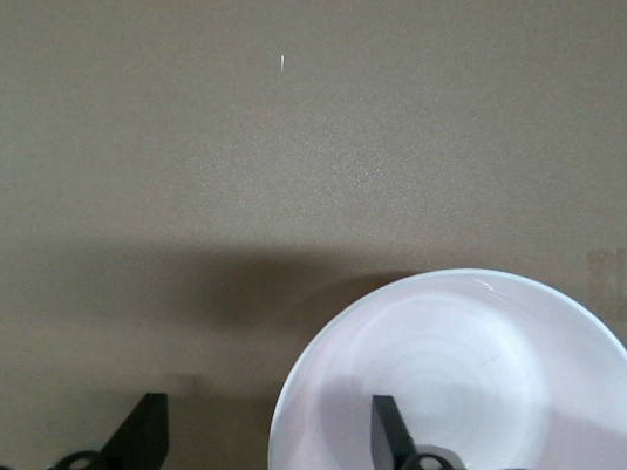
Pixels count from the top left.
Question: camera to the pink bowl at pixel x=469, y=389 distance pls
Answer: The pink bowl at pixel x=469, y=389 sits about 17.9 cm away.

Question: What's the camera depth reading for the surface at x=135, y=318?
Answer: I'd estimate 17.7 cm.

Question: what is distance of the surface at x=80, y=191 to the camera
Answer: 17.5 cm from the camera.

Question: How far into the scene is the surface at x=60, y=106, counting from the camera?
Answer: Estimated at 17.4 cm.

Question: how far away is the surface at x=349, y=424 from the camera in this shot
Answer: Roughly 17.9 cm.

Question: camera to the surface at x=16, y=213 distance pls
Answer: Roughly 17.5 cm from the viewpoint.

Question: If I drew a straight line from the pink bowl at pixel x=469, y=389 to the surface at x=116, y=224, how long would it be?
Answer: Close to 15.3 cm.

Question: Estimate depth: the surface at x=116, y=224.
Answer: I'd estimate 17.6 cm.

